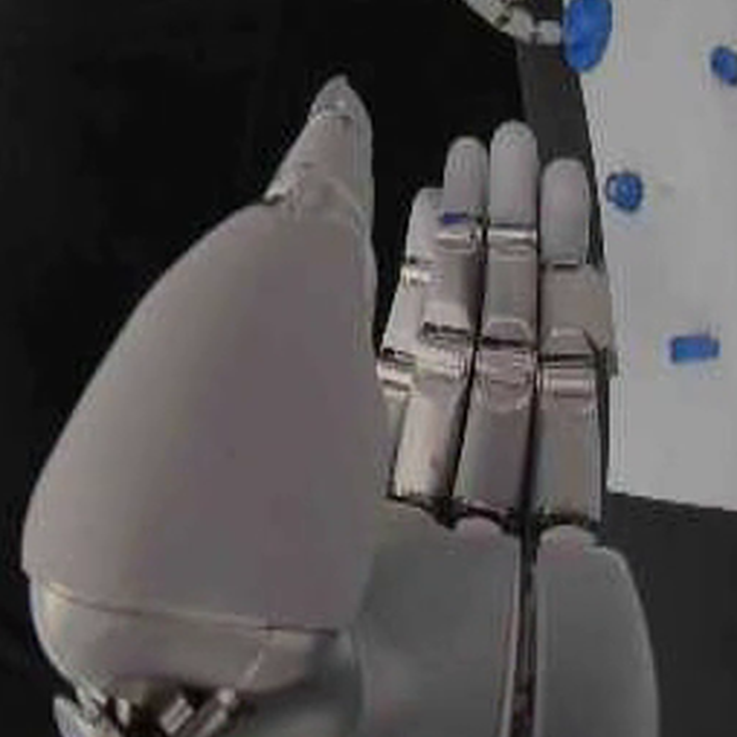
The camera's distance to pixel <413, 7> comes out to 690 millimetres.
In this image, the depth of pixel <619, 143> is roughly 236 millimetres.
The distance from the camera to pixel <625, 462> is 234 millimetres.
Measured from the camera, pixel <558, 56> is 320 millimetres away.
